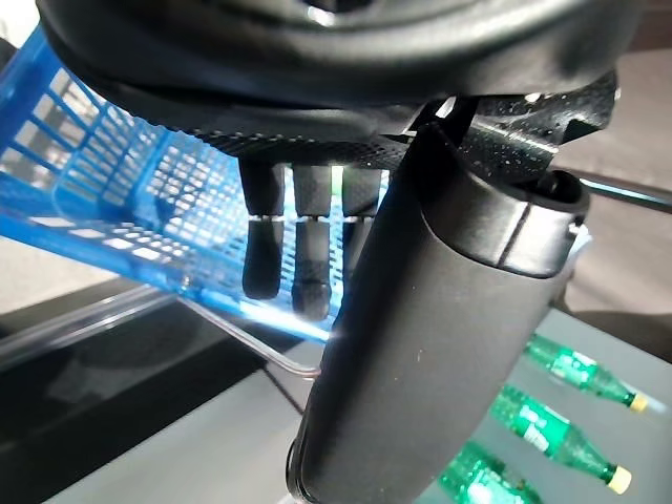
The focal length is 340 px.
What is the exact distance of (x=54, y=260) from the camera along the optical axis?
0.543 meters

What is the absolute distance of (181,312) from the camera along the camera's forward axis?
24.16 inches

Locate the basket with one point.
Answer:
(96, 190)

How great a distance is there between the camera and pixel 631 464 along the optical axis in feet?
2.165
